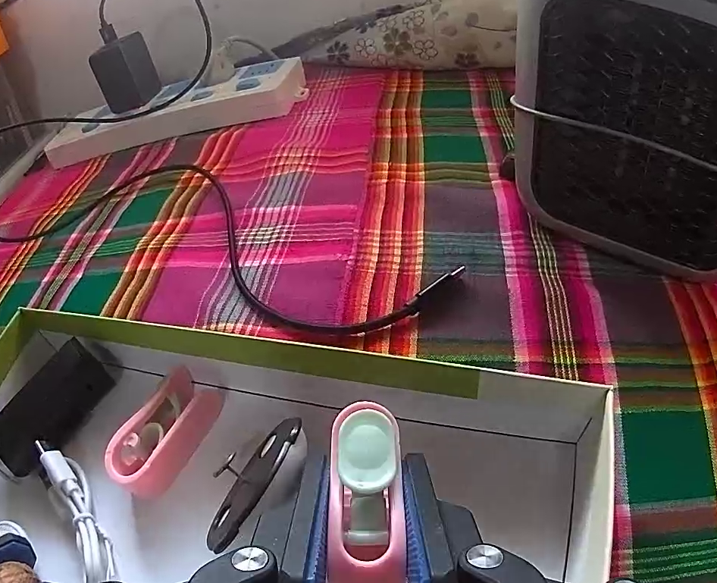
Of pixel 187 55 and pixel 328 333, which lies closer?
pixel 328 333

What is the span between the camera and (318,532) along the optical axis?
8.4cm

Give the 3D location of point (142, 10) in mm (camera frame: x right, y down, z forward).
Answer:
(-223, -304, 389)

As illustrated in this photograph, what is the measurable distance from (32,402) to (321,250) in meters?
0.14

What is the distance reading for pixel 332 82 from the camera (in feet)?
1.23

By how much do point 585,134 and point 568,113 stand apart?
1.0 cm

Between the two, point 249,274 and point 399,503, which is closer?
point 399,503

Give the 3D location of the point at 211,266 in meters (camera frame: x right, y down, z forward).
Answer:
(-0.072, -0.013, 0.222)

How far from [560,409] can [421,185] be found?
154mm

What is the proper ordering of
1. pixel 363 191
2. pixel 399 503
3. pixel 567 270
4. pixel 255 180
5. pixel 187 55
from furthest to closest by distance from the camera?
pixel 187 55, pixel 255 180, pixel 363 191, pixel 567 270, pixel 399 503

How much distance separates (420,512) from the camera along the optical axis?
8.9 centimetres

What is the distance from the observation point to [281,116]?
0.34 m

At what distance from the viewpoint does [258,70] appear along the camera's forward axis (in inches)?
14.10

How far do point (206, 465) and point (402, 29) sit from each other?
0.35 meters

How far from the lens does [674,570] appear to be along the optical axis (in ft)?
0.33

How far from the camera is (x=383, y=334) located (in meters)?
0.18

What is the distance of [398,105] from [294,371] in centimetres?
24.4

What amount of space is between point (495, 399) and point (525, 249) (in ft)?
0.31

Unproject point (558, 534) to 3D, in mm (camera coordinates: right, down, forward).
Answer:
(60, 70, 115)

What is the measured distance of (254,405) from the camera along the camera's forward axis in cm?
16.2

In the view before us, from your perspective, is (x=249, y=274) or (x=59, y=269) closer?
(x=249, y=274)

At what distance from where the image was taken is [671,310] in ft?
0.55

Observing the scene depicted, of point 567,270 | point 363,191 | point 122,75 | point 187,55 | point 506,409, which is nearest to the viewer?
point 506,409
